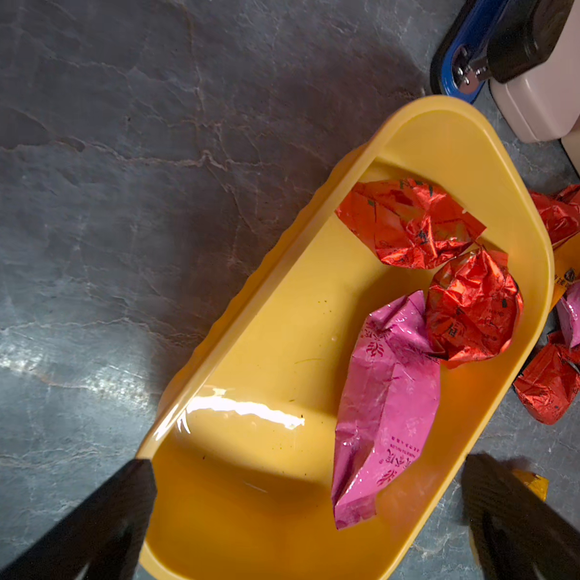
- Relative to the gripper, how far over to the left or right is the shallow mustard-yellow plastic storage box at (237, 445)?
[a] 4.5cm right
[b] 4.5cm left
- b
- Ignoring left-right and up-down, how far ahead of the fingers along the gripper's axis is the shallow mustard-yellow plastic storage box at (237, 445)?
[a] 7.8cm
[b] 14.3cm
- a
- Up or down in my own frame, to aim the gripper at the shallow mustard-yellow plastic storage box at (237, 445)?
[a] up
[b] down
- b
